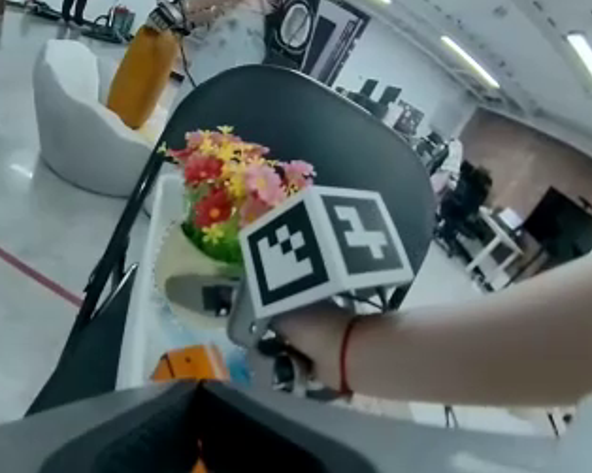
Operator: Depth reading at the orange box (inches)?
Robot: 10.8 inches.
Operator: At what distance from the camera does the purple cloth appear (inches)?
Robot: I can't answer that: there isn't a purple cloth in the photo.
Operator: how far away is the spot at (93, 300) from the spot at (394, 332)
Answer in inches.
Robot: 14.8 inches.
